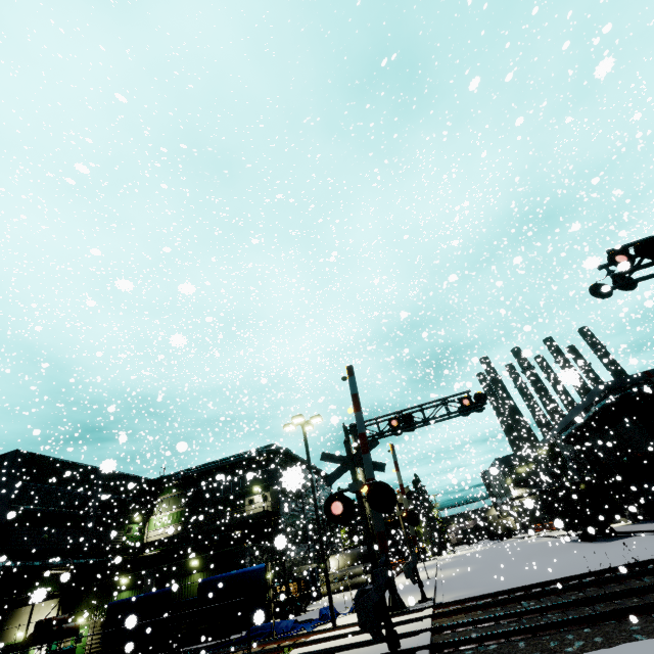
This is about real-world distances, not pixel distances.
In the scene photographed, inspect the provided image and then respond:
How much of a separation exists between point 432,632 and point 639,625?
212 inches

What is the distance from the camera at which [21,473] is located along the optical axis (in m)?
27.1

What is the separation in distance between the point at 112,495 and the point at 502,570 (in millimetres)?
36714

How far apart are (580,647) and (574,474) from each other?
45007mm

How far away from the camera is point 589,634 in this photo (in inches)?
296

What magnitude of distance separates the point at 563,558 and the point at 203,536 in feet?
106

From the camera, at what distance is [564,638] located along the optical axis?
24.9 ft

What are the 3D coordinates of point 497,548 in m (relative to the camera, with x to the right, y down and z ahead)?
(25.58, 33.26, 49.16)

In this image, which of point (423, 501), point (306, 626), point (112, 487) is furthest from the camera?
point (423, 501)

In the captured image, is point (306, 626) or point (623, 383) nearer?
point (306, 626)

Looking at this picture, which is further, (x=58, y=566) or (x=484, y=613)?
(x=58, y=566)

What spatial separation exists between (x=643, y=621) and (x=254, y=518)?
33234 mm

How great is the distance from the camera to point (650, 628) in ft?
23.4

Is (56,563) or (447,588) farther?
(56,563)

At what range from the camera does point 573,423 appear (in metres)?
37.3

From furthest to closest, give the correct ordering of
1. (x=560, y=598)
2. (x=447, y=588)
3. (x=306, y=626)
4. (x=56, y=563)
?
(x=56, y=563), (x=447, y=588), (x=306, y=626), (x=560, y=598)

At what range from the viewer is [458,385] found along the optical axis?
11.2 m

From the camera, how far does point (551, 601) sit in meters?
11.2

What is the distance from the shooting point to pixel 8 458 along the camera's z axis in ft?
88.3

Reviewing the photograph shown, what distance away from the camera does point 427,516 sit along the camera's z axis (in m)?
69.6

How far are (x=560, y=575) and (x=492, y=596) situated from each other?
17.7 feet

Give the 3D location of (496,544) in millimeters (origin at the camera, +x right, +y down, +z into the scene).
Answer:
(32179, 41317, 62219)

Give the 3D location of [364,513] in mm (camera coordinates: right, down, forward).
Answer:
(987, 4937, 8656)
